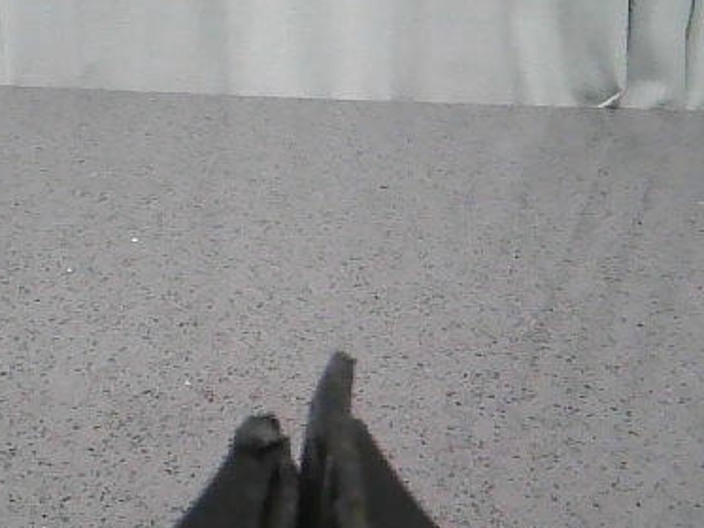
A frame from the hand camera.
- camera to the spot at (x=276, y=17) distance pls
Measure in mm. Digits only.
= 771
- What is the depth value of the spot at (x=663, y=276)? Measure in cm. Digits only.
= 55
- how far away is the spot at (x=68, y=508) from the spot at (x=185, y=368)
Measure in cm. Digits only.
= 10
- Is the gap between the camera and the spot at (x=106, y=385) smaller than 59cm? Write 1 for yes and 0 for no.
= 1
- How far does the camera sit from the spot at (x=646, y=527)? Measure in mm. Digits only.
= 366
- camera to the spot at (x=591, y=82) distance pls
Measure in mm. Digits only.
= 817
